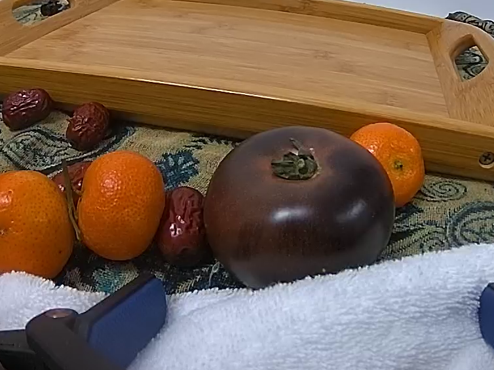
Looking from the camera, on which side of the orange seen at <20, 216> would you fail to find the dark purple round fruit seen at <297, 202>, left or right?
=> Left.
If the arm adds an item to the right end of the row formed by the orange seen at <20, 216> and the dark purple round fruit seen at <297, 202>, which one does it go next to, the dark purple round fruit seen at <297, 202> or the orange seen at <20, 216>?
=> The dark purple round fruit.
